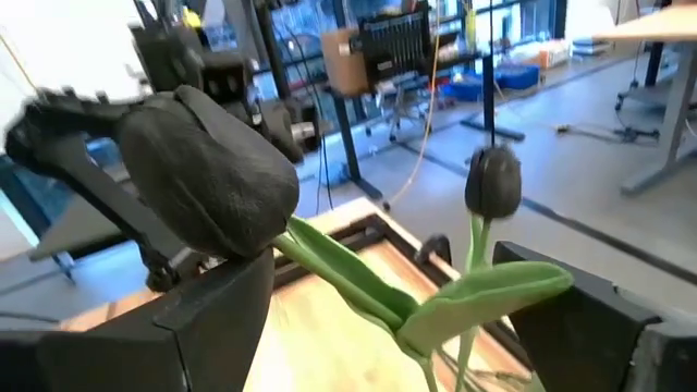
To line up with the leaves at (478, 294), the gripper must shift right.
